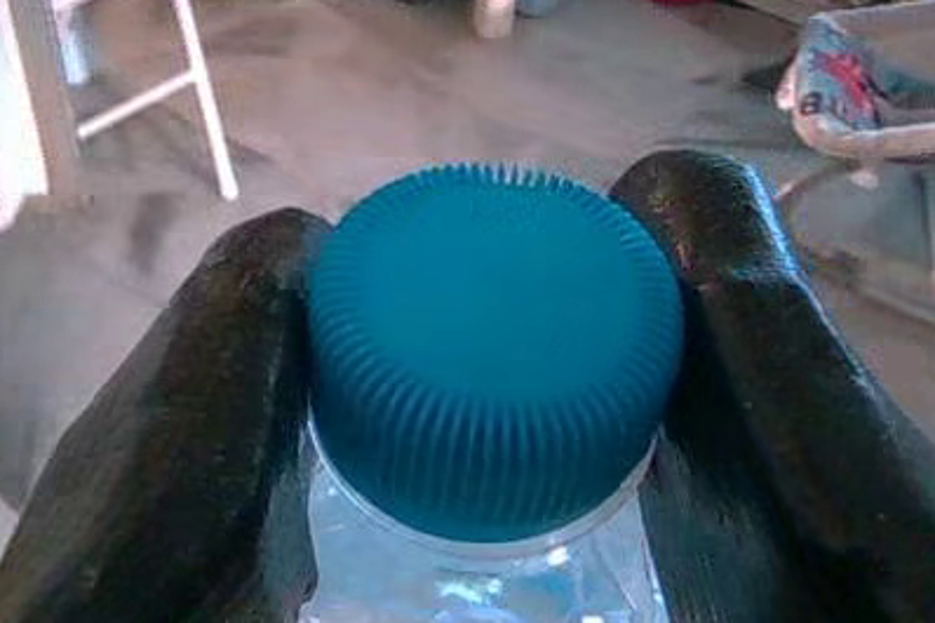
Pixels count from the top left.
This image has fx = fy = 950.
the ribbed blue cap at (496, 311)_width:
28 millimetres
the ribbed blue cap at (496, 311) z distance from camera:
74 millimetres
